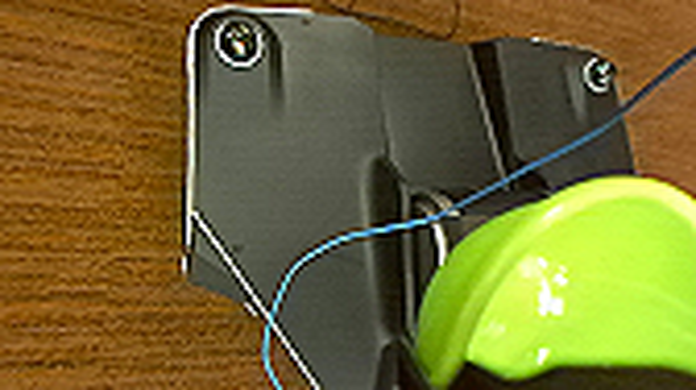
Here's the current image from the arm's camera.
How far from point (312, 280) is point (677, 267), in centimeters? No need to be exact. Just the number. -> 31
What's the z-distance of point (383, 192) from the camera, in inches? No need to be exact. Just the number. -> 17
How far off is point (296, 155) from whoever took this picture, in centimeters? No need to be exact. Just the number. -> 43
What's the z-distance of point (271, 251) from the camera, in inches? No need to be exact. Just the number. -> 16
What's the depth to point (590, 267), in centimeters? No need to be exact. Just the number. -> 14
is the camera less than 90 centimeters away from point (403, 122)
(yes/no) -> yes
